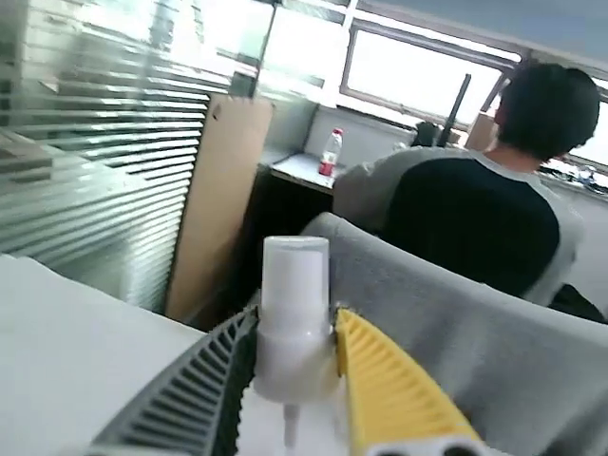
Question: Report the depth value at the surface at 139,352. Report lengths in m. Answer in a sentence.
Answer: I'd estimate 0.50 m.

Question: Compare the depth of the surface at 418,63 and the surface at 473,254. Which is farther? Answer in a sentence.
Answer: The farther one is the surface at 418,63.

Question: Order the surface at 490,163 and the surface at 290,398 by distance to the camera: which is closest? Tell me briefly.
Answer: The surface at 290,398, by the look of it.

